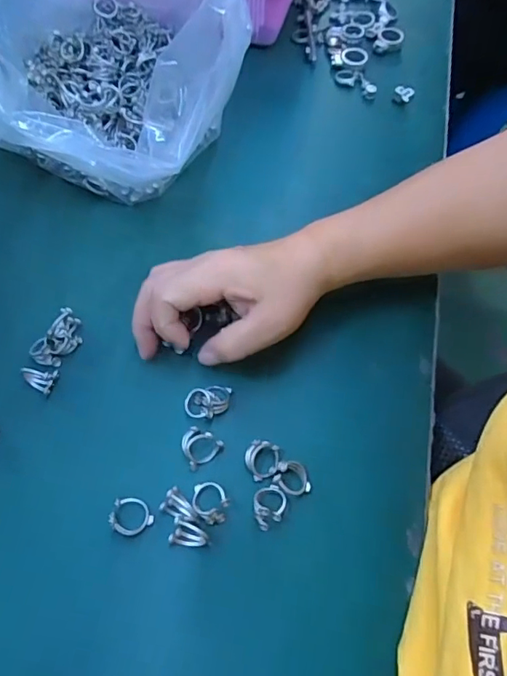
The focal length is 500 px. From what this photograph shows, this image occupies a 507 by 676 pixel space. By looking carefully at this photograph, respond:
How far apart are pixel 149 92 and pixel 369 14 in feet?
0.877

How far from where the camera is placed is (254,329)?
0.306m

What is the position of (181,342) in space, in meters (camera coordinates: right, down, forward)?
(-0.047, 0.003, 0.314)

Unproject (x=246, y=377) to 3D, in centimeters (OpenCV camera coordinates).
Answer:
(-0.6, 2.7, 33.9)

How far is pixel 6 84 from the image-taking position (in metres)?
0.303

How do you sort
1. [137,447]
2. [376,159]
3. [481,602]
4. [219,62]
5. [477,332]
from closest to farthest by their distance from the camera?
[481,602], [137,447], [219,62], [376,159], [477,332]

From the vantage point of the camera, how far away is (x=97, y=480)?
0.316 meters

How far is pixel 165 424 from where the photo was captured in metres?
0.332

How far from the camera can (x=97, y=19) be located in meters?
0.422

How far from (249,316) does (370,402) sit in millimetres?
103

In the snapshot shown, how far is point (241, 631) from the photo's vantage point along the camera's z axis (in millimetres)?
281

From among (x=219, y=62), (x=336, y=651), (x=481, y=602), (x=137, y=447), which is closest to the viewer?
(x=481, y=602)

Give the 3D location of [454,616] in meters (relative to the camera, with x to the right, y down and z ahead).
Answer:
(0.080, 0.113, 0.208)

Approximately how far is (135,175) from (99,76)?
0.400ft

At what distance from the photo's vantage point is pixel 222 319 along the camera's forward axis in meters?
0.351

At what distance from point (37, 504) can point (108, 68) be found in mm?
347

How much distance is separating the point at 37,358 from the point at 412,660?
11.09 inches

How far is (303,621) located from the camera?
28.3 centimetres

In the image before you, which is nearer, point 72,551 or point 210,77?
point 72,551

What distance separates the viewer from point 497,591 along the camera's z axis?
7.72 inches

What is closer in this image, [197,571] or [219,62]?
[197,571]

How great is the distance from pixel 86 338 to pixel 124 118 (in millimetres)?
185

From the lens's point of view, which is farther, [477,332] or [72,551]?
[477,332]
